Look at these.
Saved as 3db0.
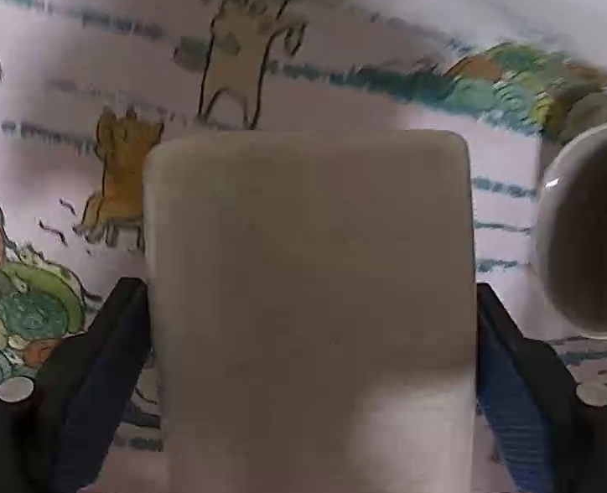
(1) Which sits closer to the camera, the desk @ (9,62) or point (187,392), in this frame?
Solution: point (187,392)
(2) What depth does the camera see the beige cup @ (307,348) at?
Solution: 9.3 cm
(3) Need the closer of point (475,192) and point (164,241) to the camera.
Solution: point (164,241)
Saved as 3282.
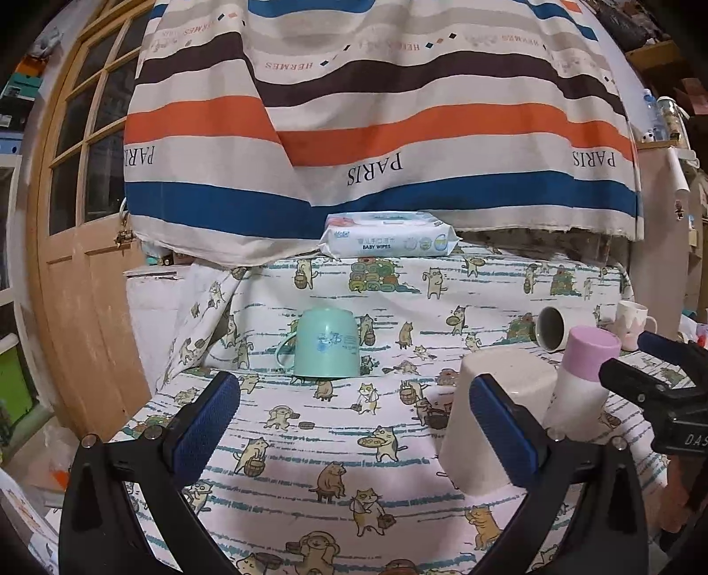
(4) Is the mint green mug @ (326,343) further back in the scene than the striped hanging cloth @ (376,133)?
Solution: no
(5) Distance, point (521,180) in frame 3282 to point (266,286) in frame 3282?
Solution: 48.7 cm
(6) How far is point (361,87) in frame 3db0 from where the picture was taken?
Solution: 17.9 cm
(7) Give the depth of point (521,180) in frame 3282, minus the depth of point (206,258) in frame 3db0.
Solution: 31.0 cm
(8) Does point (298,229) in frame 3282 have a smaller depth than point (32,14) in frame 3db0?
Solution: no
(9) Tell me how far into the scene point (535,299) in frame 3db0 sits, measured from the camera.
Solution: 21.0 cm
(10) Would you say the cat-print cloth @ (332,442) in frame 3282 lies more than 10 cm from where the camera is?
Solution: yes
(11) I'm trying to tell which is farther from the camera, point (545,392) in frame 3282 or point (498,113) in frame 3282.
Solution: point (498,113) in frame 3282
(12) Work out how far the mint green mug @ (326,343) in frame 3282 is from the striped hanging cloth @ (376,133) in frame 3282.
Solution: 37.1 cm
